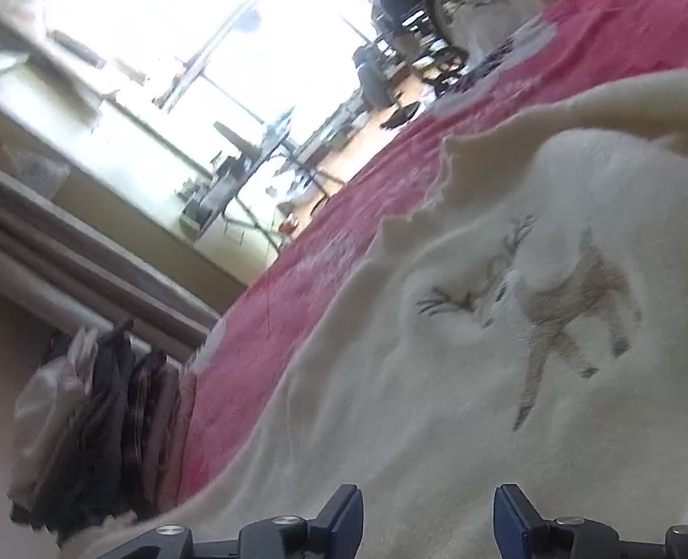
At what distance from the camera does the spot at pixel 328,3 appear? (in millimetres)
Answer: 2907 mm.
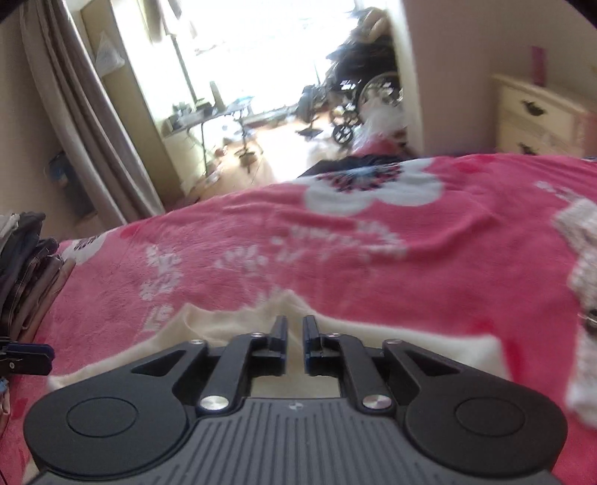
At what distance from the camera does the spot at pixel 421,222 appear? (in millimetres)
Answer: 286 mm.
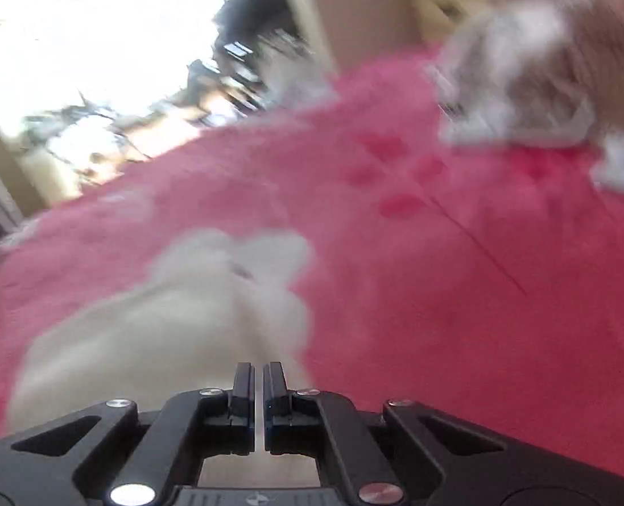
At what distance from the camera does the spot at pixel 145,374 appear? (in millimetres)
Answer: 241 mm.
